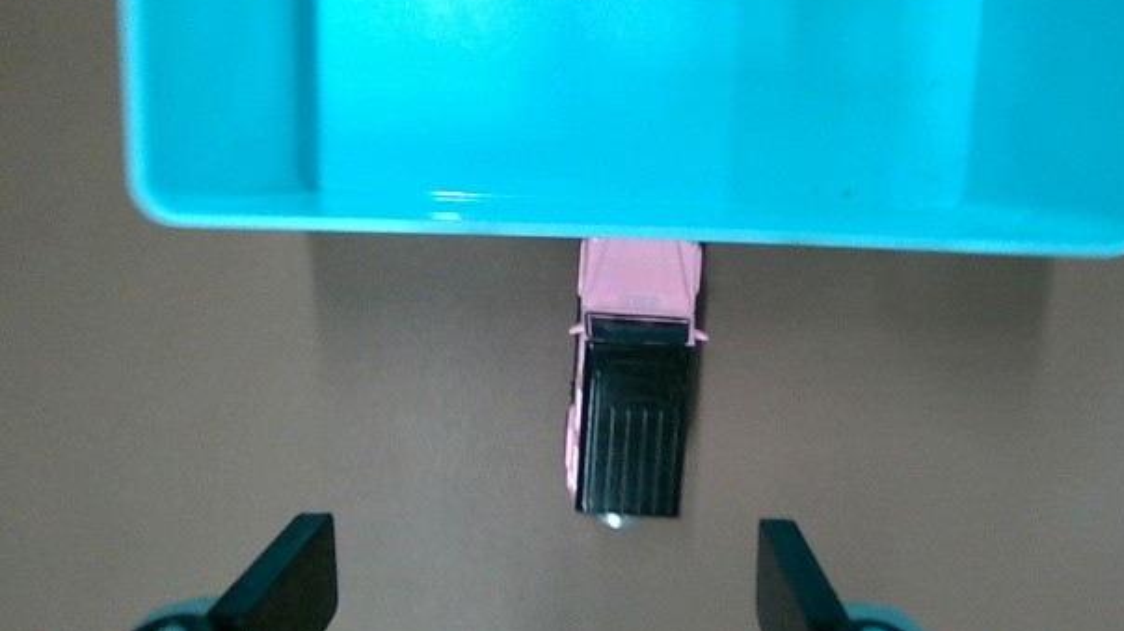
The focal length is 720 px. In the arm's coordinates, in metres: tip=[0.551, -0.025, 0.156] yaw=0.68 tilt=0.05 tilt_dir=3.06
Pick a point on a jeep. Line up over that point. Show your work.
Jeep: pixel (633, 408)
Going straight down, the gripper lands at: (582, 384)
Gap right in the image ≈ 0.021 m
Gap up in the image ≈ -0.012 m
Image right, in the arm's axes = (cos(yaw), sin(yaw)) = (cos(0.68), sin(0.68)) = (0.778, 0.629)
Image up, in the arm's axes = (-sin(yaw), cos(yaw)) = (-0.629, 0.778)
Move = gap right × image right + gap up × image up = 0.021 × (0.778, 0.629) + (-0.012) × (-0.629, 0.778) = (0.024, 0.004) m
Target = tip + move = (0.551, -0.025) + (0.024, 0.004) = (0.575, -0.021) m
Length of the move = √(0.024² + 0.004²) = 0.024 m
Lined up before the move (within 0.02 m)? 0.024 ≥ 0.02, so no
